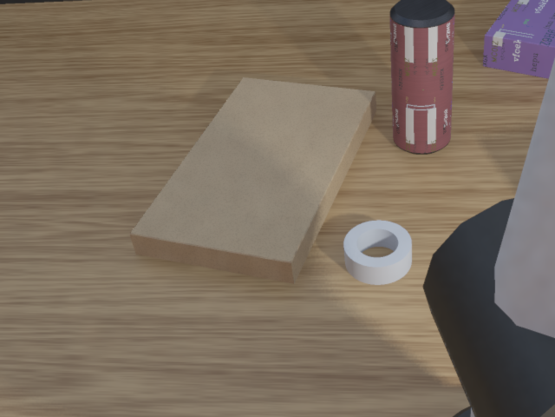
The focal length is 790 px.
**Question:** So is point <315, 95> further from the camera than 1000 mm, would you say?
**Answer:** No

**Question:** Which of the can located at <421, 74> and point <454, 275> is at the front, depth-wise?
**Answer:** Point <454, 275>

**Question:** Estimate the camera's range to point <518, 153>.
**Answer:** 700 mm

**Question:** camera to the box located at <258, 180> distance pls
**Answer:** 675 mm

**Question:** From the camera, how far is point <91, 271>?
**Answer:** 649 mm

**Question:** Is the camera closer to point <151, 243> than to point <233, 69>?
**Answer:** Yes

